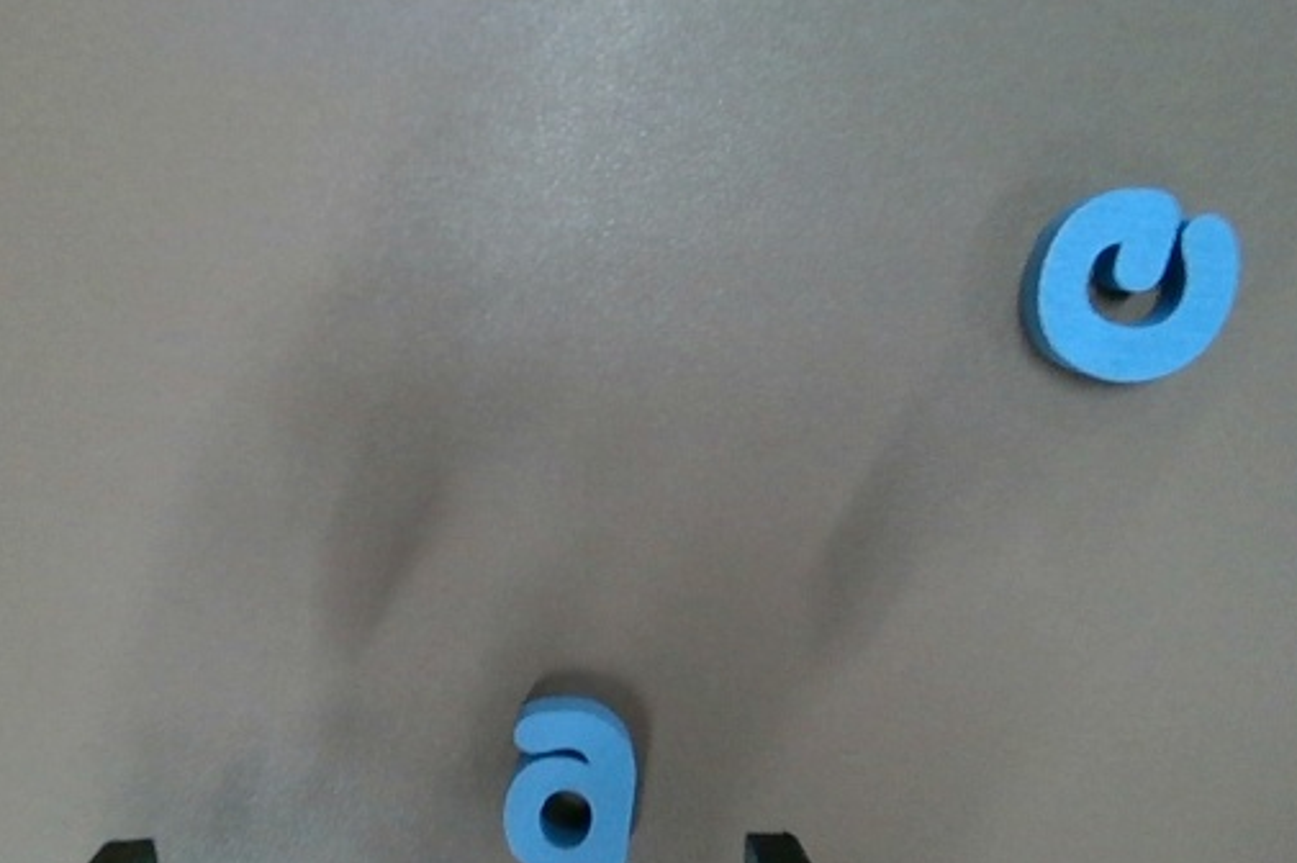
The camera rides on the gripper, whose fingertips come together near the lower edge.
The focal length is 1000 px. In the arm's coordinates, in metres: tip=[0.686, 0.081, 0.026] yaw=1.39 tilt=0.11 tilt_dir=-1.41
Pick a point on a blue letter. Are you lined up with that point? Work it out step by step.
Blue letter: at (568, 812)
Where the gripper would land: (477, 774)
Gap right in the picture ≈ 0.018 m
Gap up in the picture ≈ -0.007 m
Picture right, in the arm's axes = (cos(yaw), sin(yaw)) = (cos(1.39), sin(1.39)) = (0.180, 0.984)
Picture up, in the arm's axes = (-sin(yaw), cos(yaw)) = (-0.984, 0.180)
Move = gap right * picture right + gap up * picture up = 0.018 * (0.180, 0.984) + (-0.007) * (-0.984, 0.180) = (0.010, 0.016) m
Goal = tip + move = (0.686, 0.081) + (0.010, 0.016) = (0.696, 0.097) m
Length of the move = sqrt(0.010^2 + 0.016^2) = 0.019 m
Lined up (within 0.02 m)? 0.019 < 0.02, so yes
